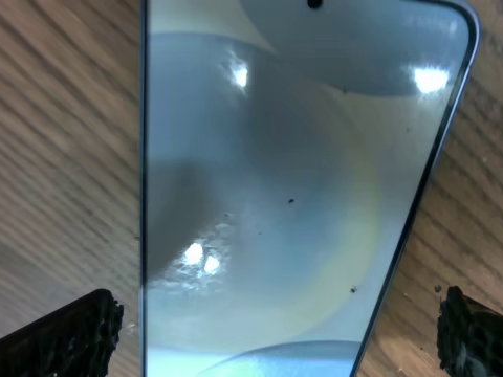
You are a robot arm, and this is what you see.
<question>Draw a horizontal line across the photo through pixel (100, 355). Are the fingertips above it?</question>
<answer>Yes.</answer>
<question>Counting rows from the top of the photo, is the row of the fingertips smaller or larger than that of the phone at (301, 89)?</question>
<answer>Larger.</answer>
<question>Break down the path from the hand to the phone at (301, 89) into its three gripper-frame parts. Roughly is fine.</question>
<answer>Right 1 cm, up 6 cm, forward 1 cm.</answer>
